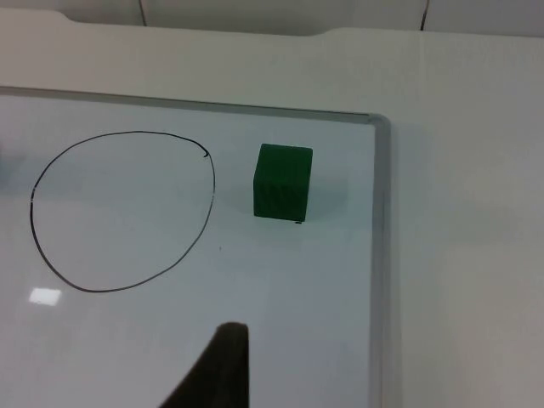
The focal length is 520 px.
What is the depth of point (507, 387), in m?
0.385
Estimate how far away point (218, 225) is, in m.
0.483
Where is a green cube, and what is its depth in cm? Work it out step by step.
Location: (282, 180)
Edge pixels: (278, 218), (285, 145)
Size in the image = √((285 - 278)² + (218 - 145)²) = 73 px
True size ≈ 6.8 cm
Distance from the camera = focal length · true size / size in the image = 520 · 6.8 / 73 = 48.4 cm
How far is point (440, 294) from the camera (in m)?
0.437
